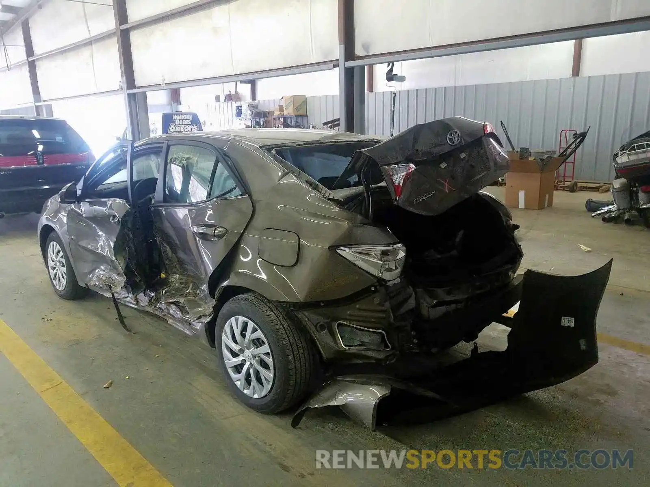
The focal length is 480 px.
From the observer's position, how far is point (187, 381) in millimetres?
2982

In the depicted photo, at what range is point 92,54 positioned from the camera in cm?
1236

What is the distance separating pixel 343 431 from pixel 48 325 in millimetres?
2763

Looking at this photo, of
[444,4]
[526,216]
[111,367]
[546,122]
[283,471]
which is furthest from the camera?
[546,122]

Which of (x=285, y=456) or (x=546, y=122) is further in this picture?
(x=546, y=122)

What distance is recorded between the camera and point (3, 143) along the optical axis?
21.5 feet

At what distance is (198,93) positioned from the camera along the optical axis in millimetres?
20953

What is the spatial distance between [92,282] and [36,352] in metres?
0.67

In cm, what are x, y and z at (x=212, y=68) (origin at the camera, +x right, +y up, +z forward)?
(-211, 329, 906)

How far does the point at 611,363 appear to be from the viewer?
10.2 ft

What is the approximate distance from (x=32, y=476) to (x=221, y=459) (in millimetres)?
846

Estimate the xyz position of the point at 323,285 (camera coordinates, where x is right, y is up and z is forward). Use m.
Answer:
(-0.01, -0.19, 2.21)

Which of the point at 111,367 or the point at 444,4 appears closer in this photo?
the point at 111,367

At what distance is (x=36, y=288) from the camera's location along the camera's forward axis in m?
4.82

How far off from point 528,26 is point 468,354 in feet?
12.2

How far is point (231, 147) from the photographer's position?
2766 millimetres

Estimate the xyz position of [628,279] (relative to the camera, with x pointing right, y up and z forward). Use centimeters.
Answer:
(299, -35, 475)

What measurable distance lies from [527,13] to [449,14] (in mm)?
927

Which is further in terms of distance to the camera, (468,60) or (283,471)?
(468,60)

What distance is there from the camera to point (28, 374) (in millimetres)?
3119

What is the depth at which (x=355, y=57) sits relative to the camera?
6.56m

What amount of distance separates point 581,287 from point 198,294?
6.99 ft

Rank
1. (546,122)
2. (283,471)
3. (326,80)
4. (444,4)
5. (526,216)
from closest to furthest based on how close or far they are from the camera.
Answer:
(283,471)
(444,4)
(526,216)
(546,122)
(326,80)
